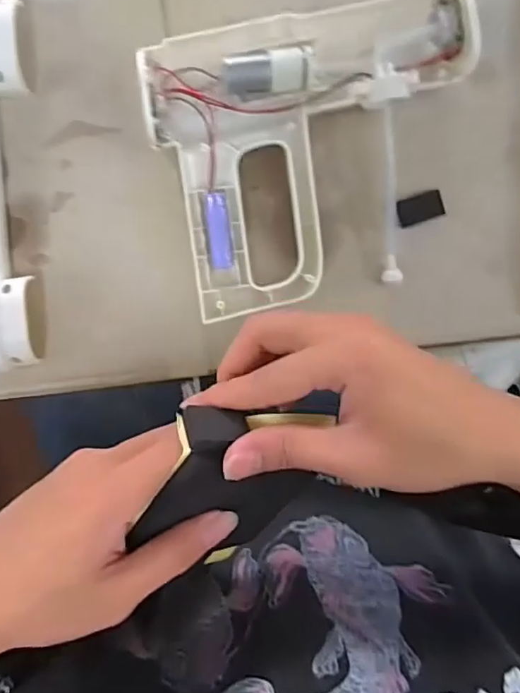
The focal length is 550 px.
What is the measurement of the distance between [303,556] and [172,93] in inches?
12.16

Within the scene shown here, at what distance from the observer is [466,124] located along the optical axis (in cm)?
37.7

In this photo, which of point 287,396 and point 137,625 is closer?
point 287,396

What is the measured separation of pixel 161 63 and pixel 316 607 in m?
0.34

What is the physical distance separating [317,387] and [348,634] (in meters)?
0.14

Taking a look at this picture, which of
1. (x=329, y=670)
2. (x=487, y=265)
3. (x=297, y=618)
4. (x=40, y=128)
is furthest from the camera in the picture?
(x=487, y=265)

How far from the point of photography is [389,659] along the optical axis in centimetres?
29.5

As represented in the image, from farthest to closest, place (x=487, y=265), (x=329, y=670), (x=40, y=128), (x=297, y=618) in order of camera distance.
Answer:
1. (x=487, y=265)
2. (x=40, y=128)
3. (x=297, y=618)
4. (x=329, y=670)

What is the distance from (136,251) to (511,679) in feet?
1.03

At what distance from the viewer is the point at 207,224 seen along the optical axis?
35.7cm

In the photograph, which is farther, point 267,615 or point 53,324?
point 53,324

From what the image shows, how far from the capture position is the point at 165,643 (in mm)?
351

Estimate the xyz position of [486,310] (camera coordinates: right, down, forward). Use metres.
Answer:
(0.161, -0.030, 0.411)

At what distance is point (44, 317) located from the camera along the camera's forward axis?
38.2 cm

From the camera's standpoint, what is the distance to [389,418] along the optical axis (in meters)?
0.25

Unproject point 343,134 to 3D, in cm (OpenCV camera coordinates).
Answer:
(5.8, -15.0, 37.7)

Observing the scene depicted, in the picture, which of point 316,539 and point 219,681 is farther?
point 316,539

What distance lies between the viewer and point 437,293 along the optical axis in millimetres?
398

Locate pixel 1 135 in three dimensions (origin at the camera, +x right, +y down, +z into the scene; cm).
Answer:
(-17.7, -14.5, 35.1)

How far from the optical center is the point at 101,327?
0.39m

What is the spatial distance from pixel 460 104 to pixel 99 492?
1.097 feet

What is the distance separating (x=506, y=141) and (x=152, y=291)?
268 mm

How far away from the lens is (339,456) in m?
0.26
